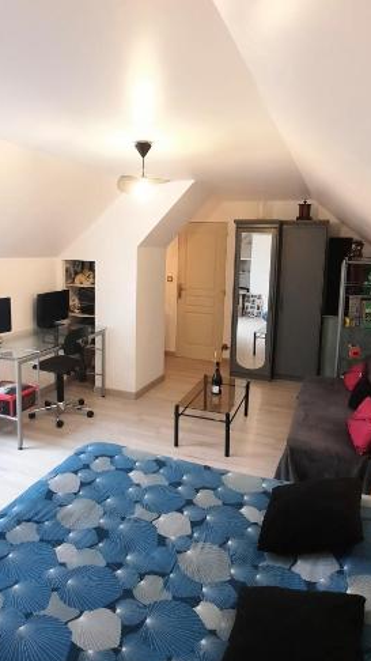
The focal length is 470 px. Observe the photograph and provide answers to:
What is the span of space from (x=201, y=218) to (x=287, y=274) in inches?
61.7

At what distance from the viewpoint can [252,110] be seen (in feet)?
7.17

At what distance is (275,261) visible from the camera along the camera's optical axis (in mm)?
5620

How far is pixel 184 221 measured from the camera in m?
5.29

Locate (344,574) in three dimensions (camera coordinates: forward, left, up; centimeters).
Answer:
(188, -59, -91)

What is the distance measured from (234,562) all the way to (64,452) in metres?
2.30

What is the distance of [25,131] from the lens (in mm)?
2653

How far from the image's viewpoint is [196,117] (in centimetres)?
233

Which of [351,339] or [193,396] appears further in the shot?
[351,339]

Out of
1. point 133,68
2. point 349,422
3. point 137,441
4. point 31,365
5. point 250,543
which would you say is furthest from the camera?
point 31,365

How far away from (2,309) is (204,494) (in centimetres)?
288

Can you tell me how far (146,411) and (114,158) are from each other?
2.55 metres

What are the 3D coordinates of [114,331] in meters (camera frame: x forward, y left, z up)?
(5.17, 0.78, 0.00)

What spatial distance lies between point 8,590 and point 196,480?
1048 mm

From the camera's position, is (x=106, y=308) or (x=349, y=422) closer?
(x=349, y=422)

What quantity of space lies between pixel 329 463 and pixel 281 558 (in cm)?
134

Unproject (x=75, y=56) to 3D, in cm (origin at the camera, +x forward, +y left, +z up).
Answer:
(157, 38, 95)

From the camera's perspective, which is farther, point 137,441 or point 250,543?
point 137,441

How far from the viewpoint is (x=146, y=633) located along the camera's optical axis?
5.21ft

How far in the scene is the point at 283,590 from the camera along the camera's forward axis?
1.68 meters

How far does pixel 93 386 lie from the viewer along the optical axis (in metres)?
5.48

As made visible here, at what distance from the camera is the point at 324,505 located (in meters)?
2.05

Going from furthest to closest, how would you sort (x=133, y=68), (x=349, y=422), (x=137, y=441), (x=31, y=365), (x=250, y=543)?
(x=31, y=365) → (x=137, y=441) → (x=349, y=422) → (x=250, y=543) → (x=133, y=68)
